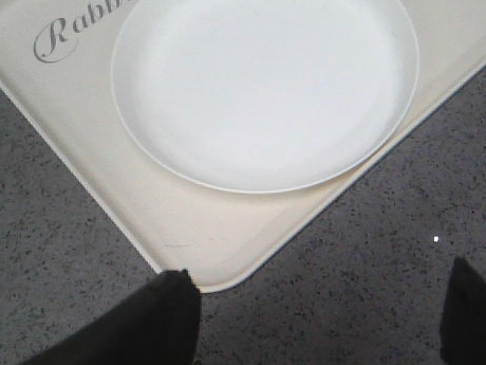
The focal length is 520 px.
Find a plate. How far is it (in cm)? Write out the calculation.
Pixel: (262, 76)
Edges: (111, 77), (416, 77)
Apparent size = 416 - 111 = 305 px
Physical size ~ 18.3 cm
Distance = focal length * physical size / apparent size = 520 * 18.3 / 305 = 31.2 cm
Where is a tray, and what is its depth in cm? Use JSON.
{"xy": [53, 21], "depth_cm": 35.5}
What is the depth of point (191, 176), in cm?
29.3
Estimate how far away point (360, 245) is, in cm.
28.6
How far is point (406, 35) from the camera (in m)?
0.324
